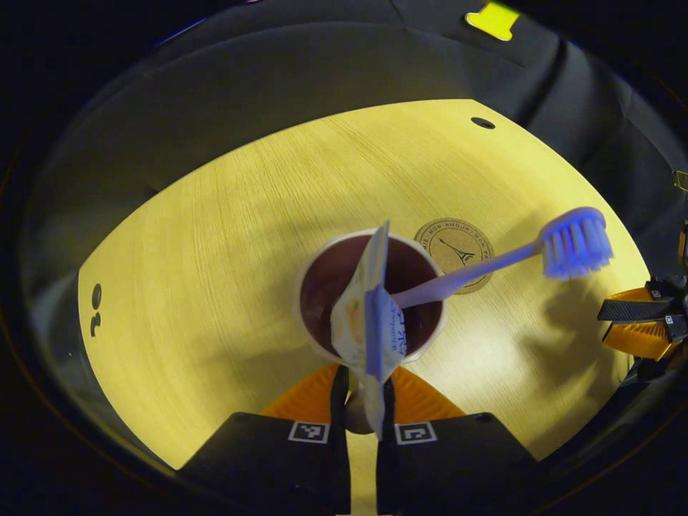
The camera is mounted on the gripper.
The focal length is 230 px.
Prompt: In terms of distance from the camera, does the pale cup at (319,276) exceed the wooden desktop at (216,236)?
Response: nope

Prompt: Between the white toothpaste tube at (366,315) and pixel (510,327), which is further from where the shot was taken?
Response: pixel (510,327)

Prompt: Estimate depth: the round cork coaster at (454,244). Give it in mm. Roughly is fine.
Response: 226

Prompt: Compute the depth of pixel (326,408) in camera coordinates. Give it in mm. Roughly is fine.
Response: 81

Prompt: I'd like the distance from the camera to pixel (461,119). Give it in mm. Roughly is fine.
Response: 335

